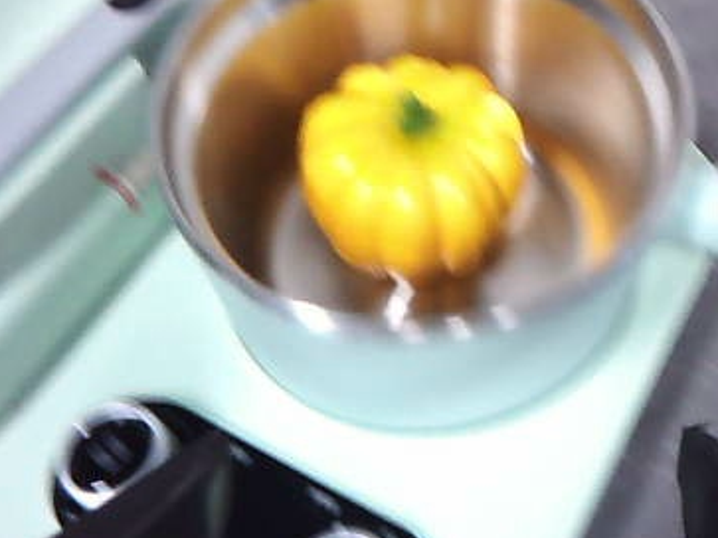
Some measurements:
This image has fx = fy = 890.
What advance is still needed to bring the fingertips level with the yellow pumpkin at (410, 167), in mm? In the pointing direction, the distance still to close between the jaws and the yellow pumpkin at (410, 167) is 176 millimeters.
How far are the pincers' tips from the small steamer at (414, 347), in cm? The gap from the gripper tips to the small steamer at (414, 347) is around 10.8 centimeters.
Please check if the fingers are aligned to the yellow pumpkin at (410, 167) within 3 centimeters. yes
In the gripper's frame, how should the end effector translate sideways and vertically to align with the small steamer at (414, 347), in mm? To line the gripper up with the small steamer at (414, 347) in its own frame, it should move 10 millimeters to the left and 36 millimeters down.
